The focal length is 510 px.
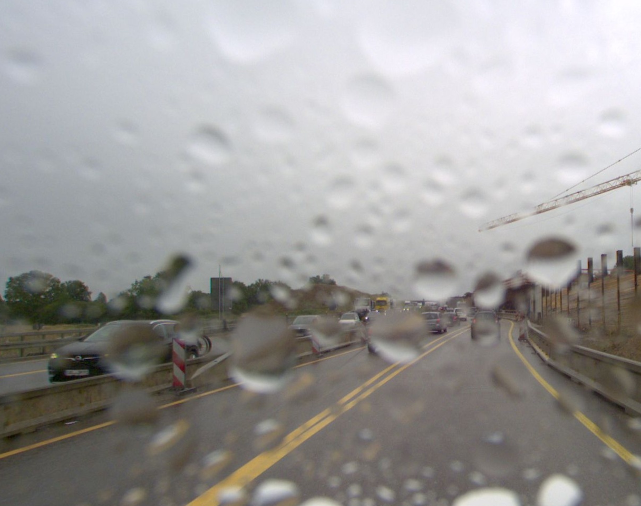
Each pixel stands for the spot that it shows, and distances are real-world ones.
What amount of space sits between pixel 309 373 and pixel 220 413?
8895 millimetres

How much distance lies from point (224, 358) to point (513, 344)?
14699 mm

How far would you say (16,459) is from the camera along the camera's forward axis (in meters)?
7.72

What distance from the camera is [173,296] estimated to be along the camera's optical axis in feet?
38.5

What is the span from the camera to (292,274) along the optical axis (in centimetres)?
2067

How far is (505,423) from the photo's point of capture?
6.66 m

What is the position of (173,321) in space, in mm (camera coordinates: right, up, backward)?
(-2982, -1512, -11735)

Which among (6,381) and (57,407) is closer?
(57,407)

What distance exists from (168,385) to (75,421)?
277 centimetres

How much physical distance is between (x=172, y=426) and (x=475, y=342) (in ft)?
59.0

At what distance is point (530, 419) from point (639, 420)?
63.1 inches

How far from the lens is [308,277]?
20.8m

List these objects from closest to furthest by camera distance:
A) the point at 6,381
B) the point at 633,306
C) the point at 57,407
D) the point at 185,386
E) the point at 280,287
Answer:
the point at 57,407 < the point at 185,386 < the point at 6,381 < the point at 280,287 < the point at 633,306

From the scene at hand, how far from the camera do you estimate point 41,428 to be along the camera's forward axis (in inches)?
321

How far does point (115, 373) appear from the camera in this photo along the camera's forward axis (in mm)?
10634

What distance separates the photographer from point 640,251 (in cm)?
3131

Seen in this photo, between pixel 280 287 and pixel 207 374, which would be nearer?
pixel 207 374

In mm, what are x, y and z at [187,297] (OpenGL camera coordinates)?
(-2633, -989, -11539)

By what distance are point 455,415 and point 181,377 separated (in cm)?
646

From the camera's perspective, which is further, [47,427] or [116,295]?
[116,295]

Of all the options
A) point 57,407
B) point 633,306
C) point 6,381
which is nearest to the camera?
point 57,407

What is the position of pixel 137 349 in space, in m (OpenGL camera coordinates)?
(-3.63, -2.04, -11.49)

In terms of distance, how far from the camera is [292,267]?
2061 centimetres
